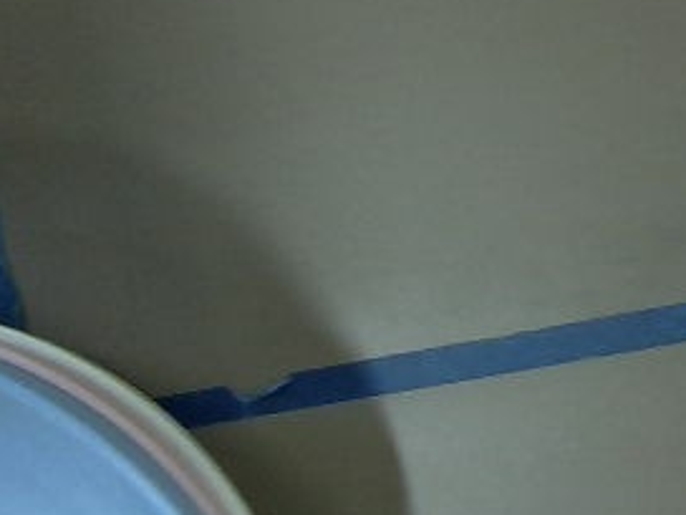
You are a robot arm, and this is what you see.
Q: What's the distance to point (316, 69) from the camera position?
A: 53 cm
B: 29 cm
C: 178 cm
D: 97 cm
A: B
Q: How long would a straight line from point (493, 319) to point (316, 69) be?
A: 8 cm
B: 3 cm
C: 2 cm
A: A
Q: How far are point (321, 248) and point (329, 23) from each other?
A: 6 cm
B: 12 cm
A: A
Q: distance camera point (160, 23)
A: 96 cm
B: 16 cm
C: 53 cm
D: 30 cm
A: D
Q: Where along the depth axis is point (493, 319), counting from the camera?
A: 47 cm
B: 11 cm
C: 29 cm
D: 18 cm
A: C
